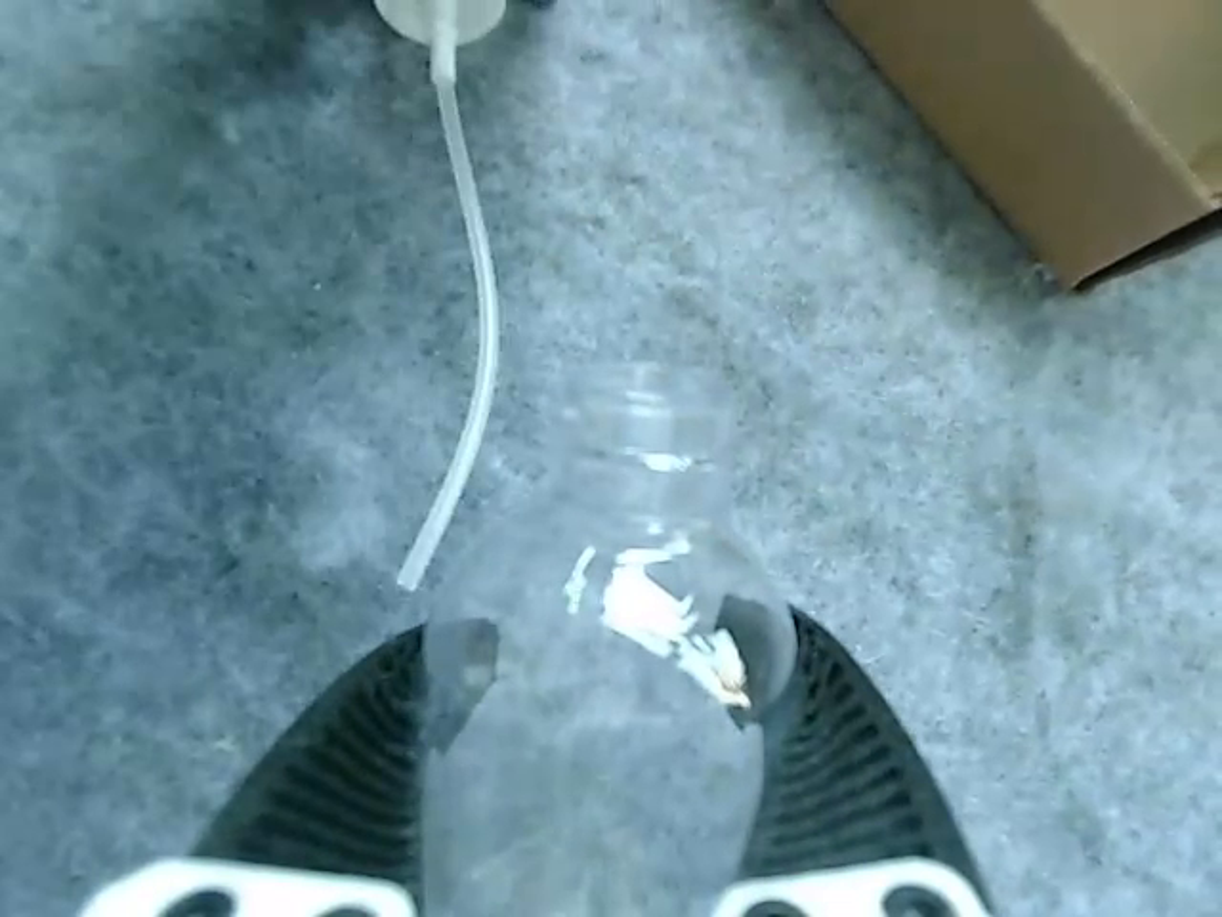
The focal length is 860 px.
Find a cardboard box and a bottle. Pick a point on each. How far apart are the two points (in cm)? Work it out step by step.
Cardboard box: at (1079, 106), depth ≈ 14.9 cm
Bottle: at (608, 639), depth ≈ 10.5 cm
Difference across the image ≈ 11.6 cm
Depth difference = 14.9 − 10.5 = 4.4 cm
Straight-line distance = √(difference across the image² + depth difference²) = √(11.6² + 4.4²) = 12.4 cm
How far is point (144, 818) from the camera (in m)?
0.13
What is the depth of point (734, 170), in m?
0.17
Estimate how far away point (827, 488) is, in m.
0.16
